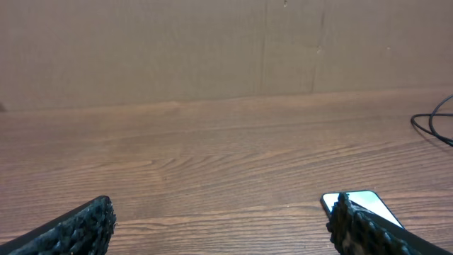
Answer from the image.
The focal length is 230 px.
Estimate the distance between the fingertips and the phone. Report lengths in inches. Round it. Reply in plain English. The distance separating the phone from the fingertips is 11 inches.
